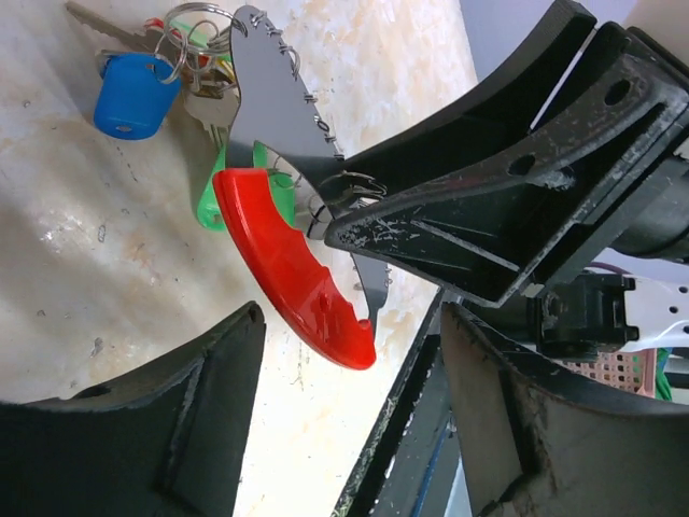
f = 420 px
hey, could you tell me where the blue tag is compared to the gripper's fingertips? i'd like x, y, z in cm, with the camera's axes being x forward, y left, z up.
(0.8, 8.2, 7.8)
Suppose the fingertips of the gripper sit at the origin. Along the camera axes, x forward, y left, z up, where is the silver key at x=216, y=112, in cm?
(3.2, 5.9, 8.3)
